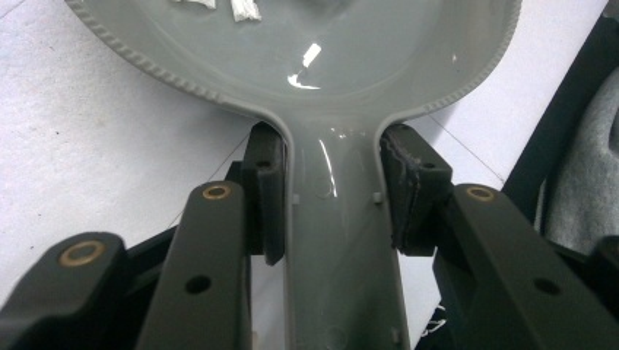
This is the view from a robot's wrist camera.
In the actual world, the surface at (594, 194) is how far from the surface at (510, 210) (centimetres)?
~16.6 centimetres
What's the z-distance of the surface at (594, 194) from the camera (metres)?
0.185 metres, roughly.
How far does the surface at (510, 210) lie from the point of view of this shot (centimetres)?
The camera is 7.2 centimetres from the surface at (510, 210).
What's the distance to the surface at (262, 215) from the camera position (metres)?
Estimated at 0.080 metres.
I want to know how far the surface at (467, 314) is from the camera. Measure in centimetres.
About 6.7 centimetres.
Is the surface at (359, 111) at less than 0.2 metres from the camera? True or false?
True.
